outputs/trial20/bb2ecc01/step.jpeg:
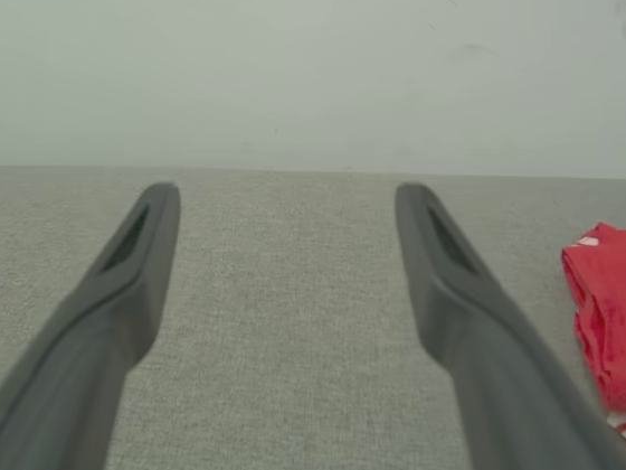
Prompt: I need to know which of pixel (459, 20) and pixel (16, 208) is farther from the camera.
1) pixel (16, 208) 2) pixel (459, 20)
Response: 2

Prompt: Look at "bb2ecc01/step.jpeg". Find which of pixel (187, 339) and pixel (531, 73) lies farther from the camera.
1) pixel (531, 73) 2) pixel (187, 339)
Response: 1

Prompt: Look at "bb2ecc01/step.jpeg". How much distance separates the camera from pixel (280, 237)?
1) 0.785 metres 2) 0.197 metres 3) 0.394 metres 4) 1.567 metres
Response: 3

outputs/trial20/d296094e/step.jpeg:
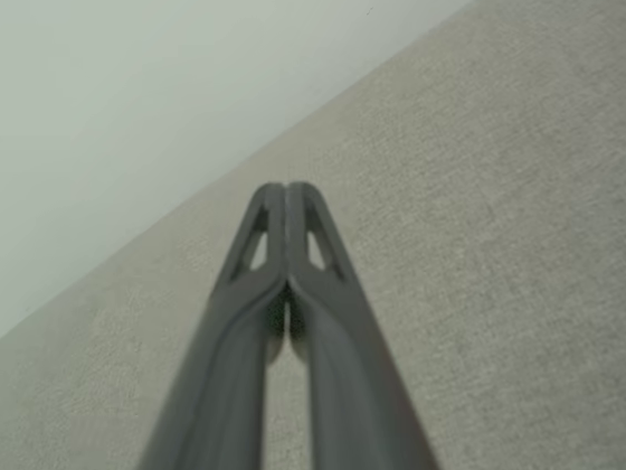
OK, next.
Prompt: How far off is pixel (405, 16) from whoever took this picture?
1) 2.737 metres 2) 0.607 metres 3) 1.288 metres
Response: 2

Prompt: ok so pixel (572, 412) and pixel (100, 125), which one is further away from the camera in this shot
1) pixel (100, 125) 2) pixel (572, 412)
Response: 1

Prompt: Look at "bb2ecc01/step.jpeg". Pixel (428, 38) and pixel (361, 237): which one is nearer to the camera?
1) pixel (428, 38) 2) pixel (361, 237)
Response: 2

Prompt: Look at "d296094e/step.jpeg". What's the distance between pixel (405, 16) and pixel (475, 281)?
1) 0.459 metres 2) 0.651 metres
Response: 1

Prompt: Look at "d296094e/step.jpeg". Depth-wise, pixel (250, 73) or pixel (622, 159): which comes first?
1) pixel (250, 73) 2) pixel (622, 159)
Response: 2

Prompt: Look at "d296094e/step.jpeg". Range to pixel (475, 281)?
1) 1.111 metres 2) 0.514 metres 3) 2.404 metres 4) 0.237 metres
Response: 4

